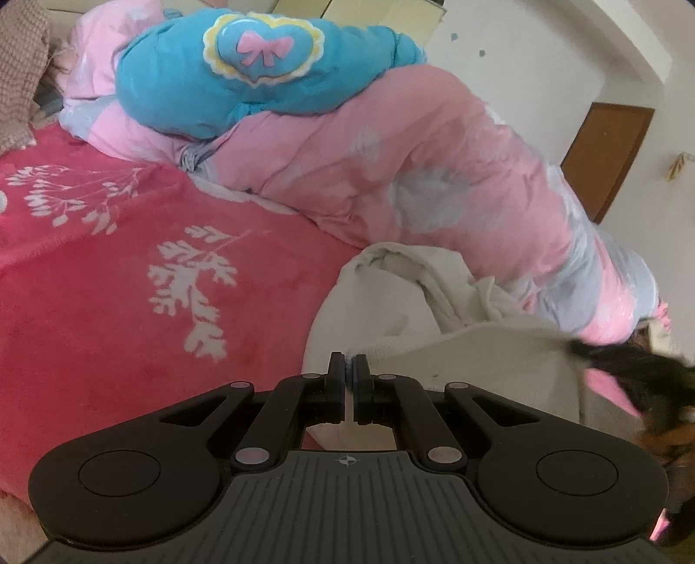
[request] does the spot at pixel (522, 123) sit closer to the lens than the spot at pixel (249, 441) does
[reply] No
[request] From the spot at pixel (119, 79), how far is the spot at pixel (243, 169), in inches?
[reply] The straight-line distance between the spot at pixel (119, 79) and the spot at pixel (243, 169) is 9 inches.
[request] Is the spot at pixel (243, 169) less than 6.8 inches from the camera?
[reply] No
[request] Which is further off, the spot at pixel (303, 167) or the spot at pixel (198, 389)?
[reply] Given the spot at pixel (303, 167) and the spot at pixel (198, 389), the farther one from the lens is the spot at pixel (303, 167).
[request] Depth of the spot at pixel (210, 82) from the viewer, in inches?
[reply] The camera is separated from the spot at pixel (210, 82) by 11 inches.
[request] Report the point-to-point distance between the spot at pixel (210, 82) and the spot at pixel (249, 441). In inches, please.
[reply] In the real scene, the spot at pixel (210, 82) and the spot at pixel (249, 441) are separated by 15 inches, point to point.
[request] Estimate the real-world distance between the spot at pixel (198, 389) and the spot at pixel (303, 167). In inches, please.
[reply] Between the spot at pixel (198, 389) and the spot at pixel (303, 167), the distance is 13 inches.
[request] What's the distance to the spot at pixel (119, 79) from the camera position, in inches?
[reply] In this image, the depth of the spot at pixel (119, 79) is roughly 11 inches.
